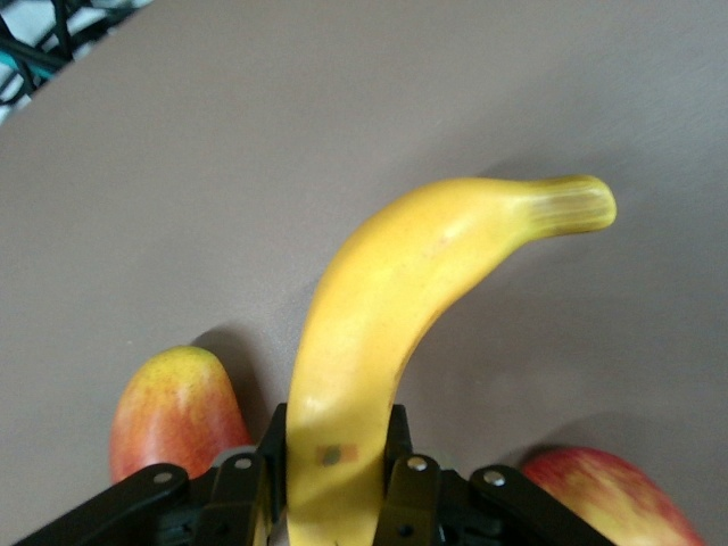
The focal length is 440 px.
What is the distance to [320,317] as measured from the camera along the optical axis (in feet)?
0.434

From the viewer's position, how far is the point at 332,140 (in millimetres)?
217

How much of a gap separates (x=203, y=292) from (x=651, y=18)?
0.245m

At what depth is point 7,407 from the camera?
0.263 metres

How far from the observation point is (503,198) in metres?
0.136

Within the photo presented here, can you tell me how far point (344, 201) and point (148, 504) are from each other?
15.3 centimetres

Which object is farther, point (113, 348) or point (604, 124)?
point (113, 348)

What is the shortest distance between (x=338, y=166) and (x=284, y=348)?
9.6 centimetres

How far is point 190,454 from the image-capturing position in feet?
0.626

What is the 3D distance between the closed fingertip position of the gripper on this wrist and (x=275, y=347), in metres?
0.078

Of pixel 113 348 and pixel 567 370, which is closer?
pixel 567 370

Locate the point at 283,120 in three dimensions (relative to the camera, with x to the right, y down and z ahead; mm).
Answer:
(-42, -80, 221)

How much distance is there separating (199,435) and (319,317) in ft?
0.340

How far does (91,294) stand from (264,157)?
0.421ft

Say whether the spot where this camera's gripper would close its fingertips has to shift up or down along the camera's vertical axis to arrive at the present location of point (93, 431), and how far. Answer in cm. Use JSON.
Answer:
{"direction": "down", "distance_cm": 2.7}

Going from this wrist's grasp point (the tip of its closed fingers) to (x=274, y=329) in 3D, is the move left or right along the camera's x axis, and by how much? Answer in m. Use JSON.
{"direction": "left", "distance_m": 0.038}

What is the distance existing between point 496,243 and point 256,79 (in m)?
0.159

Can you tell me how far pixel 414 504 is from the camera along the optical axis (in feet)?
0.310

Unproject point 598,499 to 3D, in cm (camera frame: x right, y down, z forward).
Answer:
(8.1, 7.8, 15.3)

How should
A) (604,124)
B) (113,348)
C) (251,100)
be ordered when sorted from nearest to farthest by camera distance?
1. (604,124)
2. (251,100)
3. (113,348)

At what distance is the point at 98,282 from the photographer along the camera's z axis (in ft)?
0.812

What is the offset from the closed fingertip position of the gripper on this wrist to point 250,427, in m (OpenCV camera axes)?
(-0.052, 0.017, 0.070)

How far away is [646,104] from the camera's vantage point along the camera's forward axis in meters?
0.189

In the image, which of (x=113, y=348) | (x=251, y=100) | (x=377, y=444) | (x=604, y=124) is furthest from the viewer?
(x=113, y=348)

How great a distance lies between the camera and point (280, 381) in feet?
0.749

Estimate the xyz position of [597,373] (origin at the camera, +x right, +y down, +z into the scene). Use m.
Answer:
(0.104, 0.043, 0.198)
